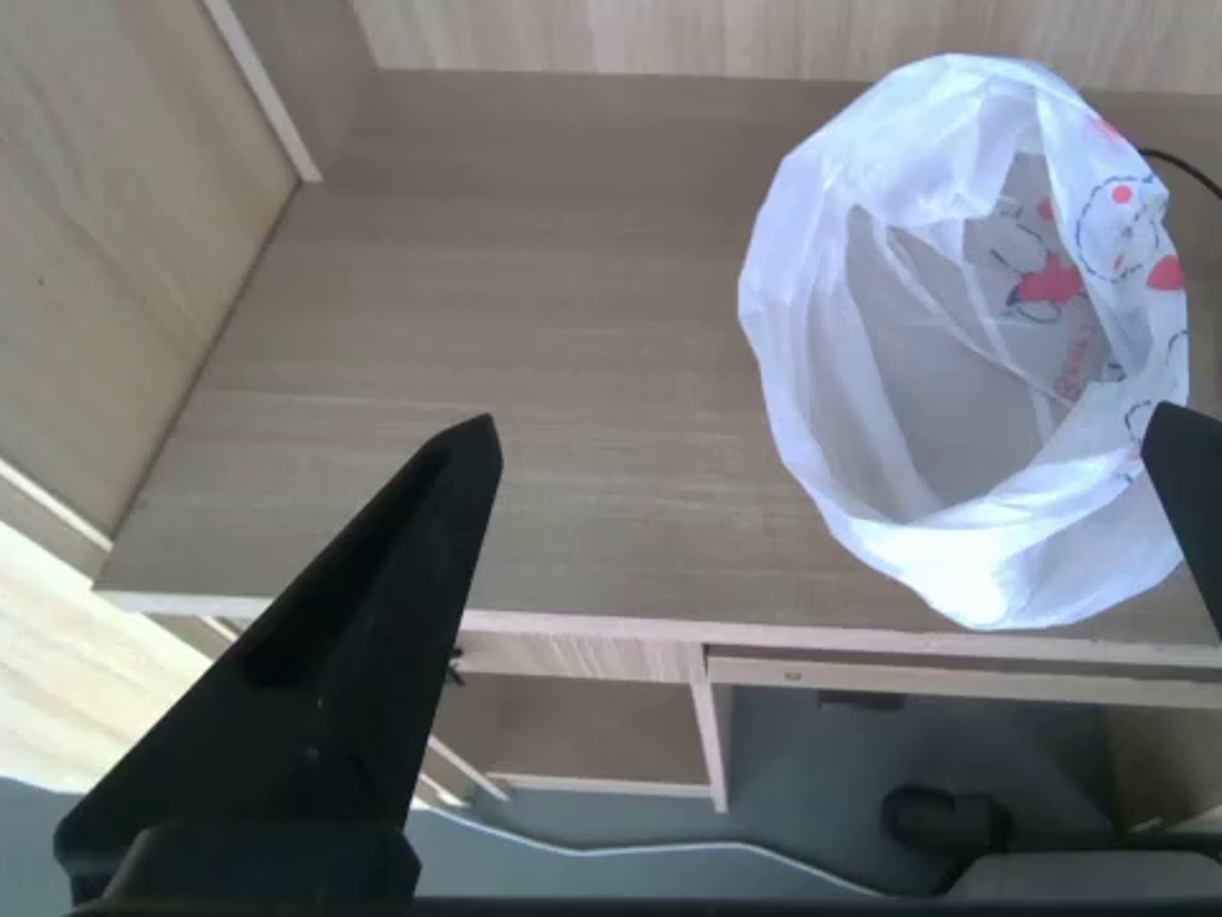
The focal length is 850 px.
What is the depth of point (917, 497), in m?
0.45
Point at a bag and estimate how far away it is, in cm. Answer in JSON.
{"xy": [963, 304], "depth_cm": 54.5}
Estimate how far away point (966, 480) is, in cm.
46.3
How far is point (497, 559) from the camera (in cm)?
45.1
